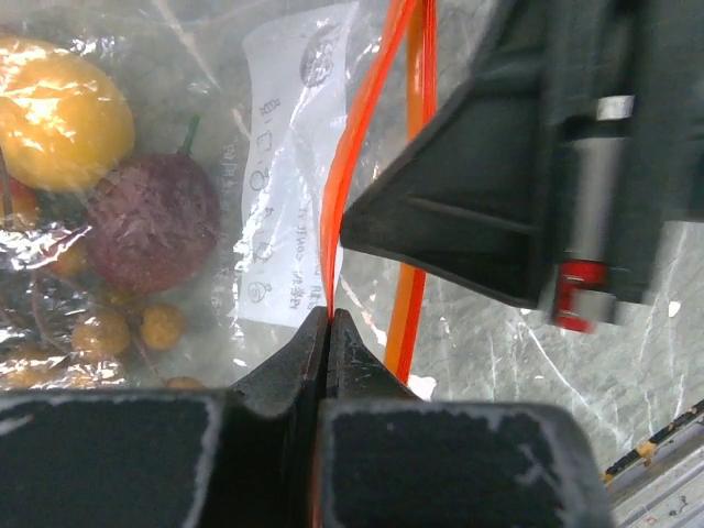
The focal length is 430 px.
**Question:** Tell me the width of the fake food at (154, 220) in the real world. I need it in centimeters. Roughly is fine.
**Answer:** Just about 7cm.

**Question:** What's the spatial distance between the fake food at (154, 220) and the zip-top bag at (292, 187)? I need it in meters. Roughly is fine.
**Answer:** About 0.07m apart.

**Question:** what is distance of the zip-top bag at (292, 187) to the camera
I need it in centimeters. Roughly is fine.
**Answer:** Its depth is about 23cm.

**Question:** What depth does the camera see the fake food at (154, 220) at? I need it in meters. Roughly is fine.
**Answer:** It's 0.22m away.

